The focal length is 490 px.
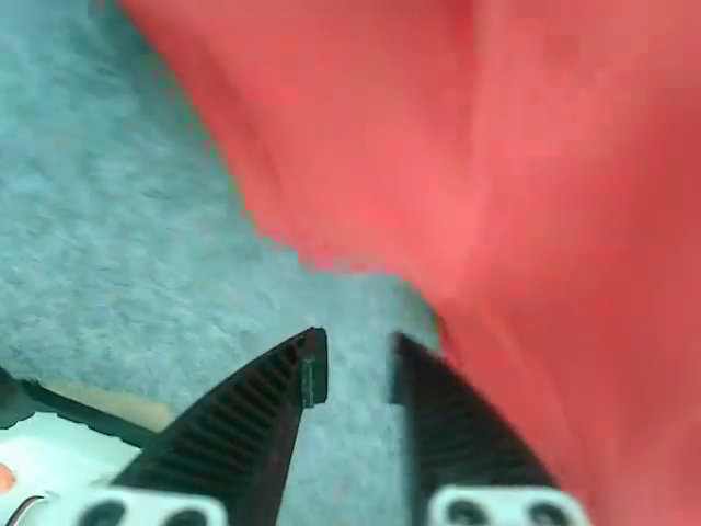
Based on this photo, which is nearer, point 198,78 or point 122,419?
point 198,78

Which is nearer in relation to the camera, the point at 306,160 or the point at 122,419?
the point at 306,160

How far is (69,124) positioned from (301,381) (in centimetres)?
10.7

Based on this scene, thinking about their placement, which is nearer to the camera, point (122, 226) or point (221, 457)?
point (221, 457)

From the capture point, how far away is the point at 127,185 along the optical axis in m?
0.16

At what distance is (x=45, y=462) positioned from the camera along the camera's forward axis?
0.22m

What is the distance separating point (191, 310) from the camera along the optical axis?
0.621ft

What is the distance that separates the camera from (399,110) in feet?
0.48

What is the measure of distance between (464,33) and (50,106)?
122 millimetres

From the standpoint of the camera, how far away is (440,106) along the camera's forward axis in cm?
14.6

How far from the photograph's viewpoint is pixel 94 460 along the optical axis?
8.72 inches

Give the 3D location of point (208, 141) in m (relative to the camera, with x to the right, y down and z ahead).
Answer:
(-0.048, -0.038, 0.154)

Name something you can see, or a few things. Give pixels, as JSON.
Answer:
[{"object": "red shirt", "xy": [493, 166]}]

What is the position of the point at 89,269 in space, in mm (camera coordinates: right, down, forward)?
(-97, 2, 177)

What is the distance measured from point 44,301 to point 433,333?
0.14 m

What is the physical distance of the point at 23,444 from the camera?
0.22 meters

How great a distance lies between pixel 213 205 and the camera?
0.543 feet

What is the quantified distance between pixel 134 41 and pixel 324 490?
0.20m
